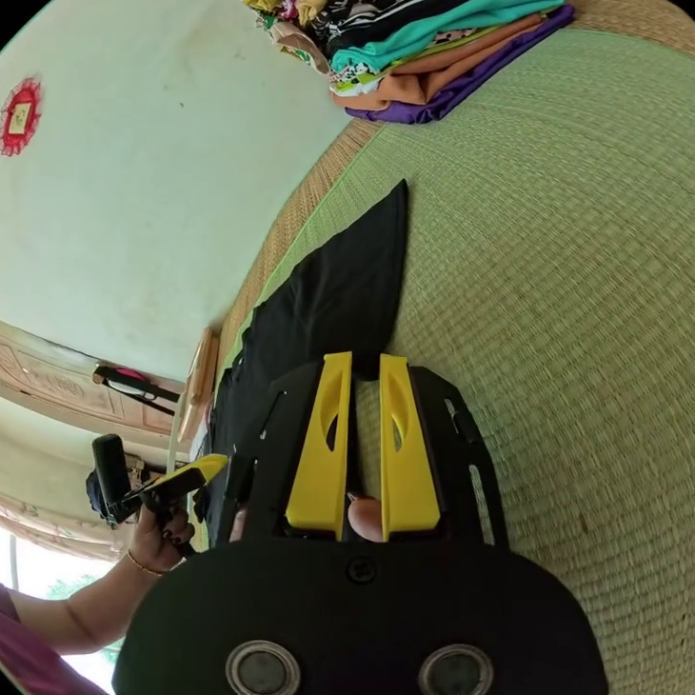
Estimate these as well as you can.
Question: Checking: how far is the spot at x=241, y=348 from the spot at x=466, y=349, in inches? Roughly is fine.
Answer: 23 inches

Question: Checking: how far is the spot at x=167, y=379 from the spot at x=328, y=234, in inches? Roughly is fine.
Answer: 52 inches

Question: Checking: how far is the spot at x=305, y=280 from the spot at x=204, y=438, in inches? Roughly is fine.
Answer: 26 inches

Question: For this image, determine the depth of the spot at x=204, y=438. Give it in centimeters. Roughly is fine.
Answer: 75 centimeters

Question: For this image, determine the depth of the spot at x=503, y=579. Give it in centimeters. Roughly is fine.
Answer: 4 centimeters

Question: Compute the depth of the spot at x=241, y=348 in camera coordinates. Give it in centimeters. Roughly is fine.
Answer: 61 centimeters

